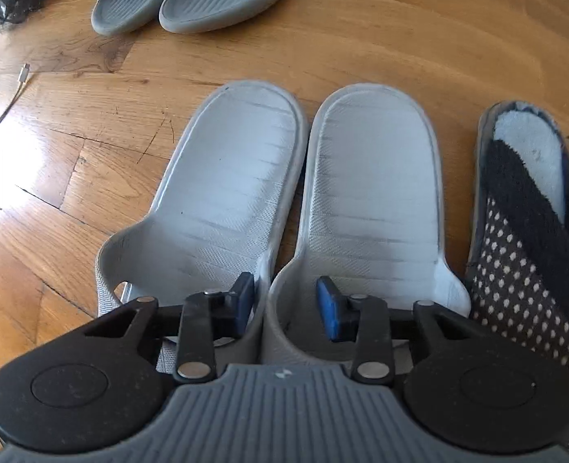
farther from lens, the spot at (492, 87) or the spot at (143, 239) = The spot at (492, 87).
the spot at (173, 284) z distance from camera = 15 centimetres.
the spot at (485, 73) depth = 17 centimetres.
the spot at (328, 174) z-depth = 15 centimetres.
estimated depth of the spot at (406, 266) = 14 centimetres.
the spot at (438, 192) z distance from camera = 14 centimetres.
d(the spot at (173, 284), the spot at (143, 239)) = 3 centimetres.
